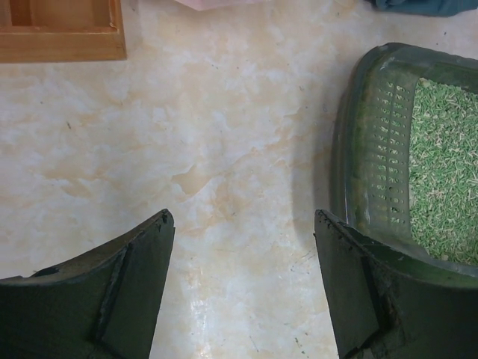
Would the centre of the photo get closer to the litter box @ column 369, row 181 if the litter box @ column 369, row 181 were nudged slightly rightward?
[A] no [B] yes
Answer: A
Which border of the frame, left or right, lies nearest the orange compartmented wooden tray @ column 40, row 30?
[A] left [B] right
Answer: A
